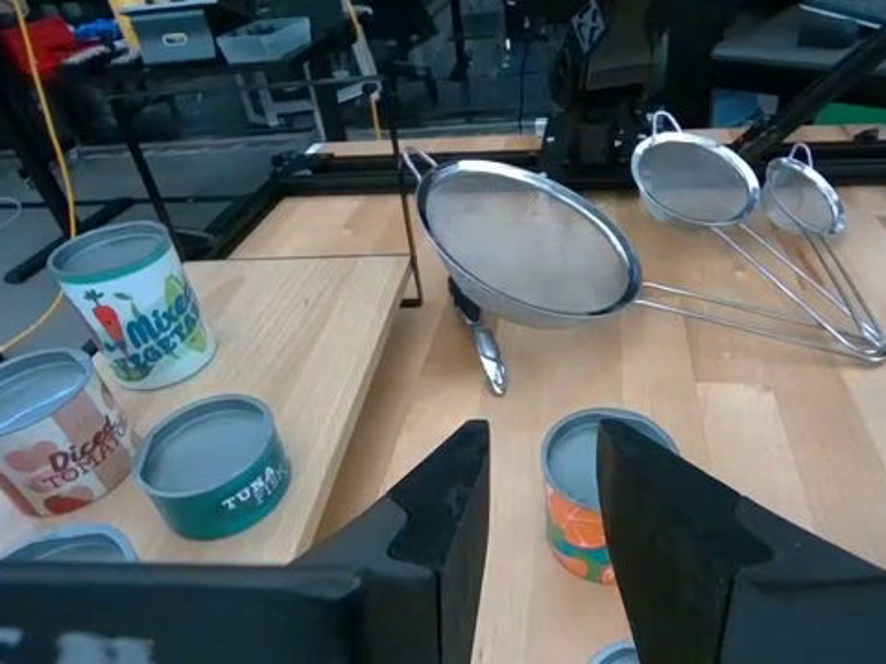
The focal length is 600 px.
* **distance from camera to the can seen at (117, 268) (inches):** 12.7
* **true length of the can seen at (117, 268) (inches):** 4.0
